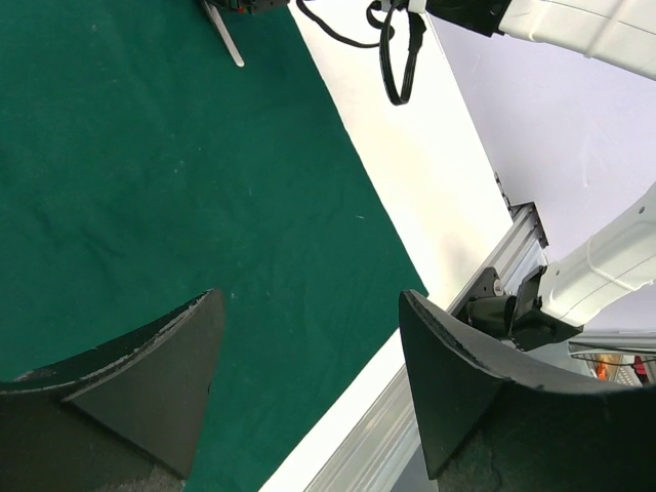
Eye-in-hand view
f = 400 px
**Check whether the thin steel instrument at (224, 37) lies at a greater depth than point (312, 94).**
no

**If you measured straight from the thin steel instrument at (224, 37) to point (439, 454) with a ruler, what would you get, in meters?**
0.406 m

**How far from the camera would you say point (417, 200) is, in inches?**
21.6 in

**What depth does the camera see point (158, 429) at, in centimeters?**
9.2 cm

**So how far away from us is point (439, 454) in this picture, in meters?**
0.100 m

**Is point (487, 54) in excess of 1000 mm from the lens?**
no

